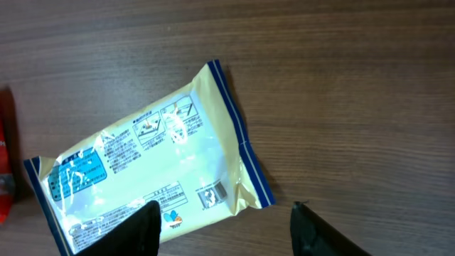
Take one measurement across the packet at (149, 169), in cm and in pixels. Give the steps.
True size ≈ 21.7 cm
Edge pixels: (44, 213), (246, 130)
Size in pixels = √((246 − 44)² + (213 − 130)²) = 218 px
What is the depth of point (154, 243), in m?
0.087
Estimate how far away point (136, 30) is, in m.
0.237
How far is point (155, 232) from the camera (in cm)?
8.7
